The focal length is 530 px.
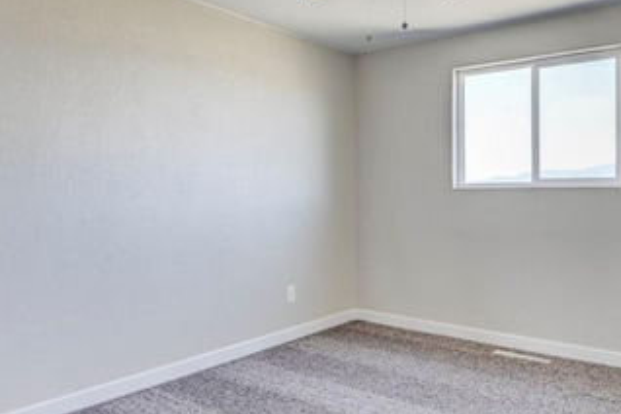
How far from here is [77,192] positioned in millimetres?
2995

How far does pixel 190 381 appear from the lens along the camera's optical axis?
329 cm

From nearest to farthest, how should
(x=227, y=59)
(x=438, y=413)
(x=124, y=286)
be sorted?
1. (x=438, y=413)
2. (x=124, y=286)
3. (x=227, y=59)

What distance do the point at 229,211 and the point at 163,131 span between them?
702mm

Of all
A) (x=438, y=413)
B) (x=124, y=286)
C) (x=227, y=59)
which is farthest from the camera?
(x=227, y=59)

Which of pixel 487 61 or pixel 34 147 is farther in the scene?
pixel 487 61

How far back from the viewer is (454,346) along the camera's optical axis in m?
3.82

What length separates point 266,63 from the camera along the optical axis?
4047mm

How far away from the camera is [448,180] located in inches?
164

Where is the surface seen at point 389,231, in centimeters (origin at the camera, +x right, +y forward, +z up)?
(70, 455, -23)

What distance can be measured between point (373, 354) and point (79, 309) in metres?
1.92

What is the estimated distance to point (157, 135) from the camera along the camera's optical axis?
3.37 metres

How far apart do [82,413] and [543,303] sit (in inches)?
118

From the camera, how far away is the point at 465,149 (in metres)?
4.14

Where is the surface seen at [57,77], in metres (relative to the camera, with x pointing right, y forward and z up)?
(-1.28, 2.94, 0.65)

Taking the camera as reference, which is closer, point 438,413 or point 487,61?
point 438,413

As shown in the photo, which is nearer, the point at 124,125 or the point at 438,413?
the point at 438,413

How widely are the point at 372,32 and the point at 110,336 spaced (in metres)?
2.79

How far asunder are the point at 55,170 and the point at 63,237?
1.14 feet

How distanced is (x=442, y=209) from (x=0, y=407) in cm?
314

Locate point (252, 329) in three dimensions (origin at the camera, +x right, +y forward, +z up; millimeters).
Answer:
(-409, 3893, -912)

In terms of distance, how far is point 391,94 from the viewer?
4.54 metres

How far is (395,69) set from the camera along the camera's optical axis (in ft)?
14.8
